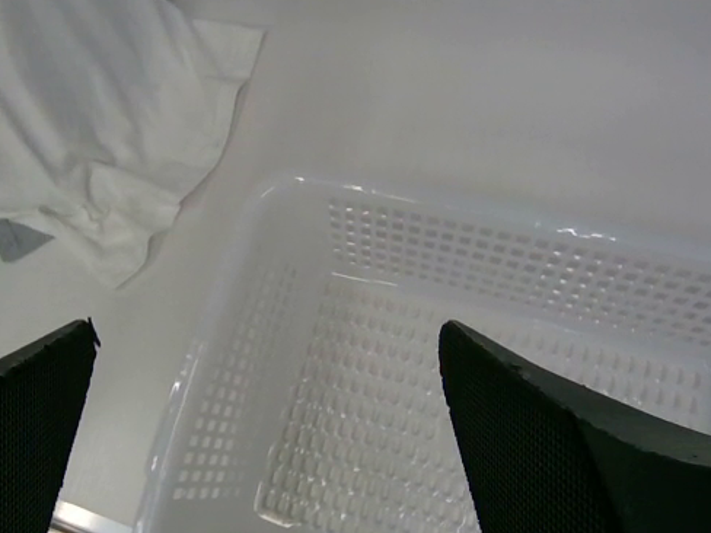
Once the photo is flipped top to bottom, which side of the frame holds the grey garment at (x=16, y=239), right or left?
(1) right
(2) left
2
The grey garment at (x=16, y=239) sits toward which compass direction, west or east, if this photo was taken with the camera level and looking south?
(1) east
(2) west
1
